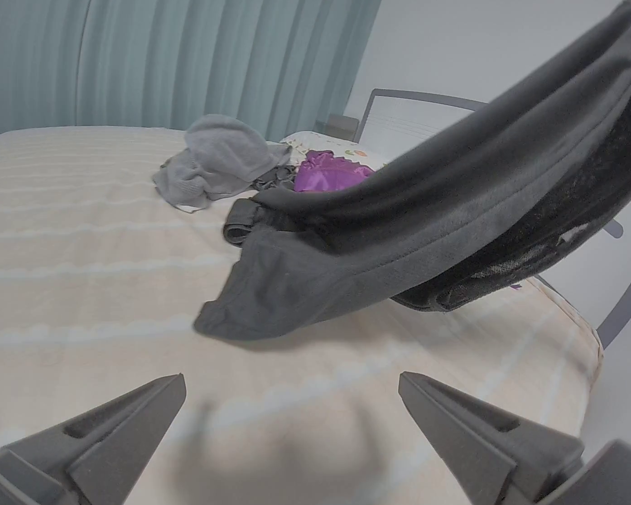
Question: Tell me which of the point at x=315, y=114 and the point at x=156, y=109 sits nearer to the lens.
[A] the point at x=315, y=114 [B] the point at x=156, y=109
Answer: [B]

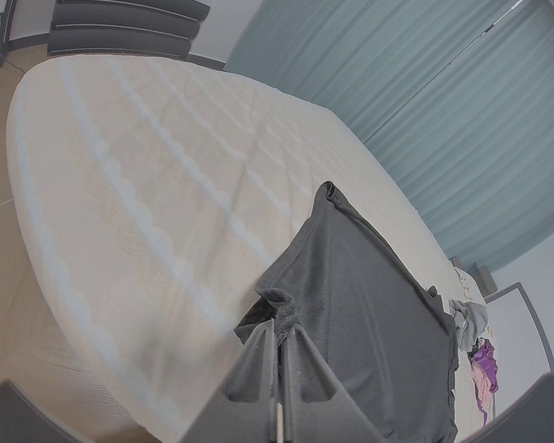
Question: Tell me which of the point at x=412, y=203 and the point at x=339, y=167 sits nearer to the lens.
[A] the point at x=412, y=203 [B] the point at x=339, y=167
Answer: [B]

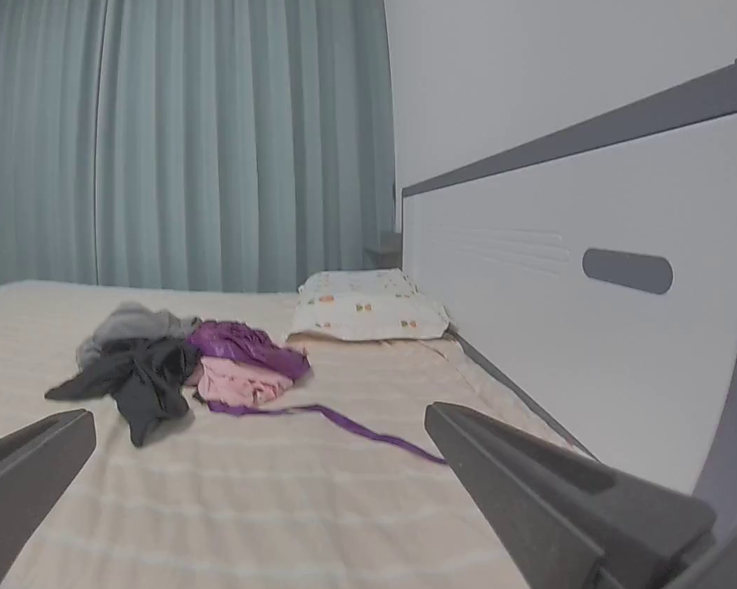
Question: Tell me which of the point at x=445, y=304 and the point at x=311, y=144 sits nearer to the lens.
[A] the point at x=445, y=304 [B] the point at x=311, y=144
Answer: [A]

